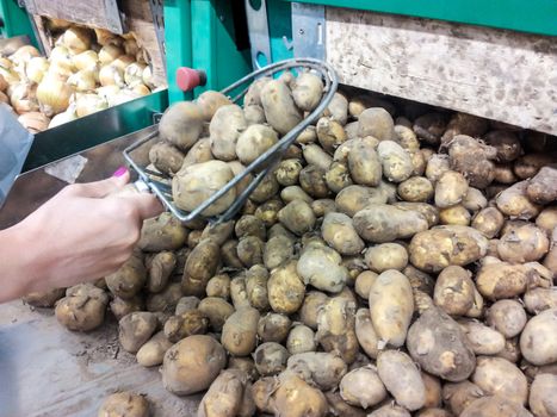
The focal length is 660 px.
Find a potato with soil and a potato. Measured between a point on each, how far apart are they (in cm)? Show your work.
Potato with soil: at (391, 306), depth ≈ 79.8 cm
Potato: at (446, 247), depth ≈ 84.8 cm
Offset in the image plane ≈ 10.6 cm
Depth offset = 84.8 − 79.8 = 5.0 cm
Total distance = √(offset in the image plane² + depth offset²) = √(10.6² + 5.0²) = 11.7 cm
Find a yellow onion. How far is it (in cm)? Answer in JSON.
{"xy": [54, 95], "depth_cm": 150.7}
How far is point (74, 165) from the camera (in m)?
1.07
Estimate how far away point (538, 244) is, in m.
0.86
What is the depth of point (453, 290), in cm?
80.9
